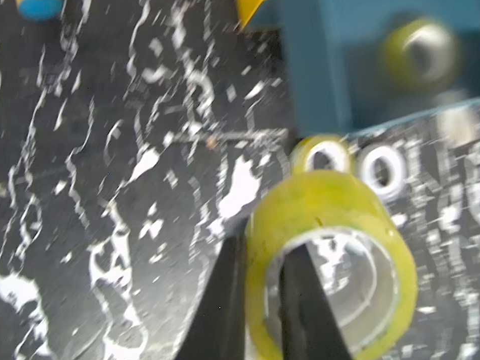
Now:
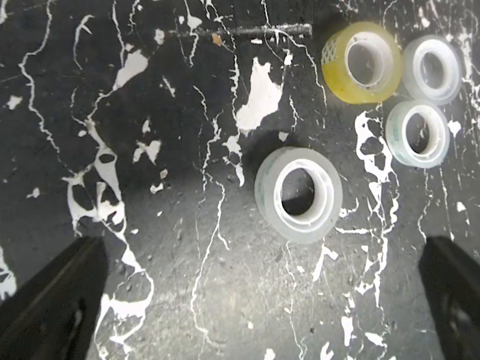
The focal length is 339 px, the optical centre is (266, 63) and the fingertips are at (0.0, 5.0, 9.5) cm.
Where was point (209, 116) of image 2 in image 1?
[199, 204]
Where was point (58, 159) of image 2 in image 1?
[86, 232]
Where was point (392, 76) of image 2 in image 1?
[346, 176]
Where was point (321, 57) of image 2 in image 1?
[289, 159]
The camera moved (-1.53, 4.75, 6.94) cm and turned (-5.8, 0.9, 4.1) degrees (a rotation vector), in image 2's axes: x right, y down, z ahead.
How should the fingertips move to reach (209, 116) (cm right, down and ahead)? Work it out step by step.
In image 1: (199, 204)
Lens distortion: small, but non-square pixels can throw off triangulation
Depth by eye ≈ 19.1 cm
Right of the camera ≈ -3.2 cm
Down from the camera ≈ 2.8 cm
From the fingertips = (right, down, depth) - fingertips = (-3.2, 2.8, 19.1) - (0.0, 5.0, 9.5) = (-3.2, -2.2, 9.6) cm
Would closing now pinch that exact spot? no
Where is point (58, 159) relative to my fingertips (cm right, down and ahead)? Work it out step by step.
In image 1: (86, 232)
Lens distortion: small, but non-square pixels can throw off triangulation
Depth by eye ≈ 16.6 cm
Right of the camera ≈ -10.2 cm
Down from the camera ≈ 4.4 cm
From the fingertips = (right, down, depth) - fingertips = (-10.2, 4.4, 16.6) - (0.0, 5.0, 9.5) = (-10.2, -0.6, 7.1) cm
Would closing now pinch that exact spot? no
